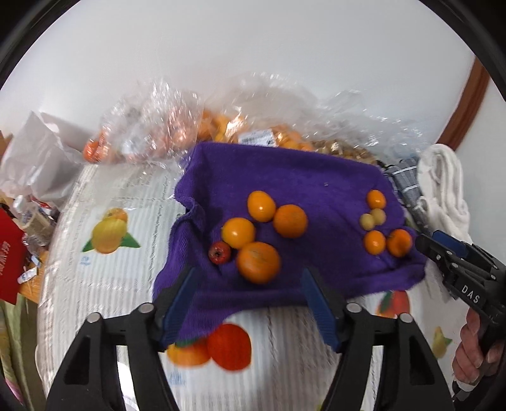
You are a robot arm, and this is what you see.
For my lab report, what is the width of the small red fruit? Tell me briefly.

That'd be about 2.4 cm.

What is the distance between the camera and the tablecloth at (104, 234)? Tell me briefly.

Its depth is about 19.5 cm.

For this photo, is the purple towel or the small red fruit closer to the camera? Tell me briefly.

The small red fruit is the nearer one.

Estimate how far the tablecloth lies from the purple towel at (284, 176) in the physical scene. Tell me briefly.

Around 26.6 cm, point to point.

